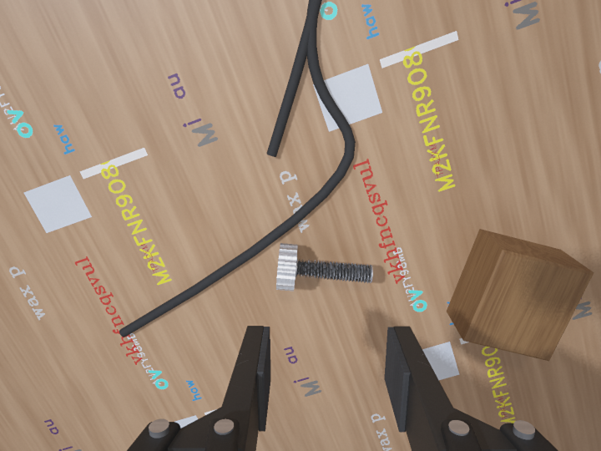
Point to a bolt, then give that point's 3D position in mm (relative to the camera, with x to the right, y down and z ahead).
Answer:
(316, 269), at (8, 22, 233)

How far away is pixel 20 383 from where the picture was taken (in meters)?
0.275

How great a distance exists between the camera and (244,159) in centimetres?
23.0

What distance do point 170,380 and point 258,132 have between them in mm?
157

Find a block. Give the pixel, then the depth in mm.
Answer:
(517,295), 216 mm

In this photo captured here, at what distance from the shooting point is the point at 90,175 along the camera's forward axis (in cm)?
23.4

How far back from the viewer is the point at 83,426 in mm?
285

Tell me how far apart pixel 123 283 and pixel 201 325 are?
49mm

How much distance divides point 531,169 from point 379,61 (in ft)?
0.309

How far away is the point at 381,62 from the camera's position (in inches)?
8.43

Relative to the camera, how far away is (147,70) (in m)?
0.217

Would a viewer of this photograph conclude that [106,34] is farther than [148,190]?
No

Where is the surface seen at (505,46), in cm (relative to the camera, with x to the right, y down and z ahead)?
(9.5, -8.3, 21.1)

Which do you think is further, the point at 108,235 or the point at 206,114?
the point at 108,235

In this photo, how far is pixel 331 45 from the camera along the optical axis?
0.696 ft

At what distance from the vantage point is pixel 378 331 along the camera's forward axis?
0.260m

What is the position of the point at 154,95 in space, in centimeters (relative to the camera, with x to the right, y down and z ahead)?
(-7.1, -6.3, 22.1)

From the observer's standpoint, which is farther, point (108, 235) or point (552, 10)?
point (108, 235)

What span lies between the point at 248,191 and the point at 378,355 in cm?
12.1
